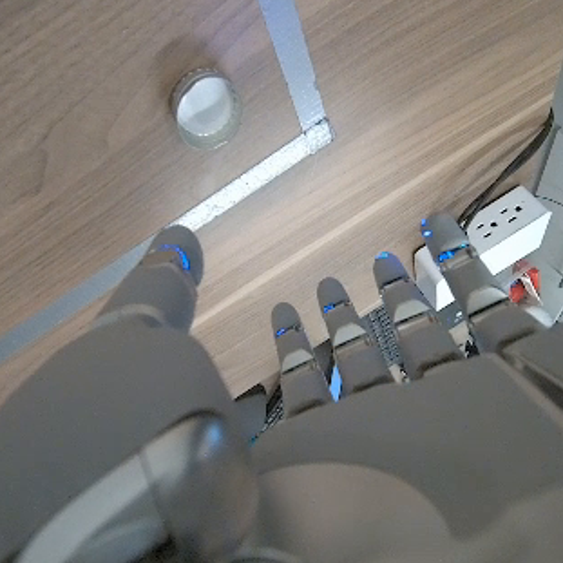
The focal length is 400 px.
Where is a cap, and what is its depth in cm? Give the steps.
Pixel: (201, 107)
Edge pixels: (172, 108), (238, 108)
Apparent size = 238 - 172 = 66 px
Real size ≈ 3.9 cm
Distance from the camera = focal length · real size / apparent size = 400 · 3.9 / 66 = 23.6 cm
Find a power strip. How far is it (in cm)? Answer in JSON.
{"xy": [507, 225], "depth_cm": 42.6}
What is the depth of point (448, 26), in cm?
26.4
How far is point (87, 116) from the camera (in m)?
0.209
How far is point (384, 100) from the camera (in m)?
0.284
